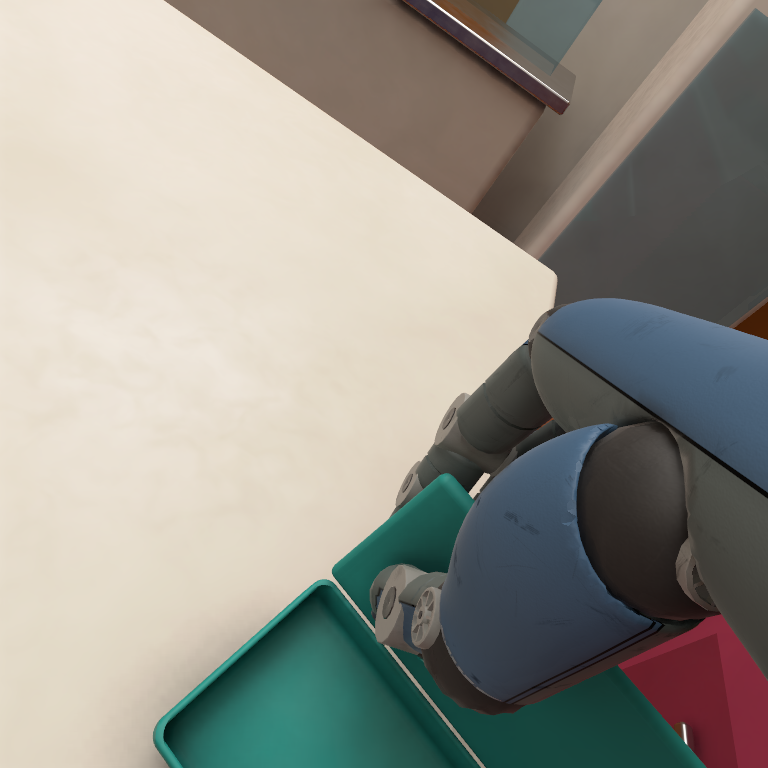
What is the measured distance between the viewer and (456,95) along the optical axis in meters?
1.997

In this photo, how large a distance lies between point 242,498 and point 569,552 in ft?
0.963

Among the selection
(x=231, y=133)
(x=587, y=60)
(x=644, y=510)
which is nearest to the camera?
(x=644, y=510)

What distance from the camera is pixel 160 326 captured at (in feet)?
1.406

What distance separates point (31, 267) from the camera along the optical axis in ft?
1.331

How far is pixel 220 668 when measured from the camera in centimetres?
25.5

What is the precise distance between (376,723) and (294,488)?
0.514ft

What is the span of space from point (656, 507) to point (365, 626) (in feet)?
0.714

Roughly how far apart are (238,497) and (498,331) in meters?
0.387

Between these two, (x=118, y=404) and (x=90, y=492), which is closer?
(x=90, y=492)

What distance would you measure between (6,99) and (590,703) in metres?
0.618

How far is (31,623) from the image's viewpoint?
278 millimetres

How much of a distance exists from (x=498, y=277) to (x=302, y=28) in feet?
5.704

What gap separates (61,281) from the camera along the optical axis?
16.17 inches

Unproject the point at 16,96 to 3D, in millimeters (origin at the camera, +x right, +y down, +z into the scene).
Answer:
(-325, -254, 510)

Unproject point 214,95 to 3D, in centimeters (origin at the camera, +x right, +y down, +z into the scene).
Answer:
(-20.0, -34.0, 68.0)

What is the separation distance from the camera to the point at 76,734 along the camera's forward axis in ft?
0.856

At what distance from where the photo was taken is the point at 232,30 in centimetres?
208.7

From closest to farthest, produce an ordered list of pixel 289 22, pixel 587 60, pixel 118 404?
pixel 118 404
pixel 289 22
pixel 587 60

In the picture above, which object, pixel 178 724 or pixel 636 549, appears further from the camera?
pixel 178 724

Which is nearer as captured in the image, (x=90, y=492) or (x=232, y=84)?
(x=90, y=492)

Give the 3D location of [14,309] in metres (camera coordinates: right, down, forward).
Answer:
(-0.242, -0.049, 0.379)

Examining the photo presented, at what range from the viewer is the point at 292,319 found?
0.503 metres
